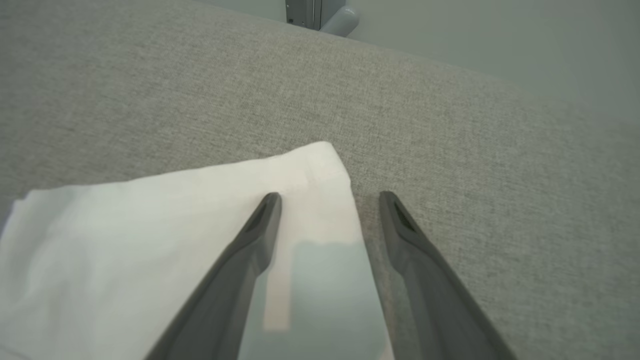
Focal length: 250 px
camera depth of the point at <73, 15> (centimeters): 15.2
the point at <573, 251> z-depth (centimeters): 12.4
the point at <282, 92> camera depth (centimeters): 14.1
range to the point at <595, 202> (centimeters): 13.8
distance from camera to the point at <177, 80> (centimeters): 13.8
the point at <538, 141> depth from viewpoint (centimeters): 15.1
sensor-to-point at <227, 66> distance (centimeters): 14.5
